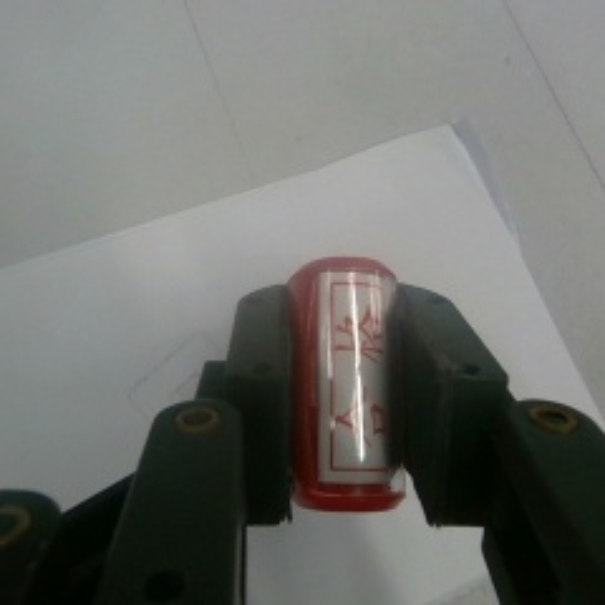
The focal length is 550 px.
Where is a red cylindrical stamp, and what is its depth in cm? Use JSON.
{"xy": [341, 288], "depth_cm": 9.8}
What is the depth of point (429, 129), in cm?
15.1
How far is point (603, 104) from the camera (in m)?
0.158
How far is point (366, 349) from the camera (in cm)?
9.5
